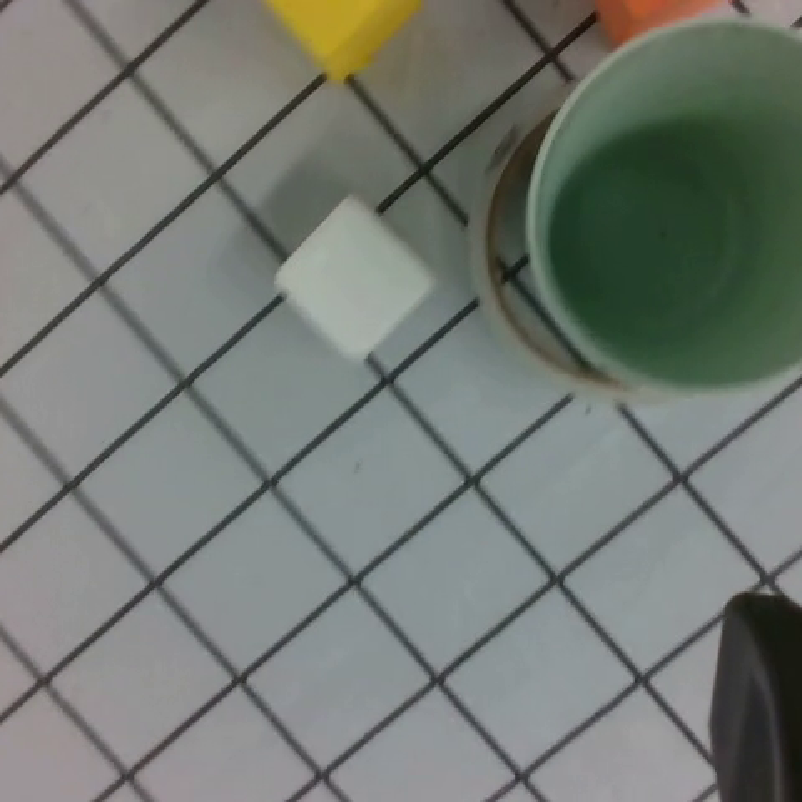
Always grabbing the rightmost remaining item in view, which of the cup at [714, 192] or the white block at [353, 279] gets picked second? -> the white block
If the cup at [714, 192] and the white block at [353, 279] exchange spots in this image, where does the white block at [353, 279] sit relative to the cup at [714, 192], left or right? -> right
